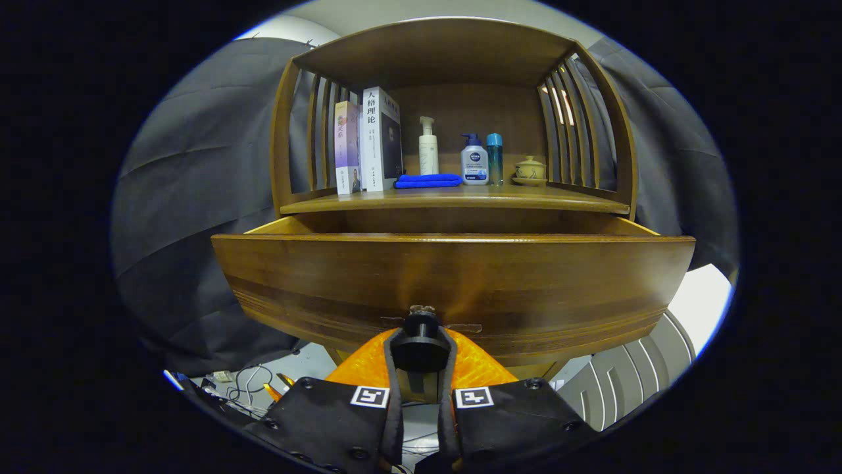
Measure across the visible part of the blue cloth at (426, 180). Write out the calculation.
True span ~ 13.3 cm
Opposite edges: (395, 182), (461, 179)
Span in the image = sqrt((461 - 395)**2 + (182 - 179)**2) = 66 px
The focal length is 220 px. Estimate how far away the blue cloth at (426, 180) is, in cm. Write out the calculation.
Depth = focal length * true span / span in the image = 220 * 13.3 / 66 = 44.3 cm
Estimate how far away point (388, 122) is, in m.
0.395
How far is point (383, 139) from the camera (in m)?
0.384
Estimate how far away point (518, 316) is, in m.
0.130
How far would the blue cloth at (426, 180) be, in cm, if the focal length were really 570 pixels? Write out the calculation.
Depth = focal length * true span / span in the image = 570 * 13.3 / 66 = 114.9 cm
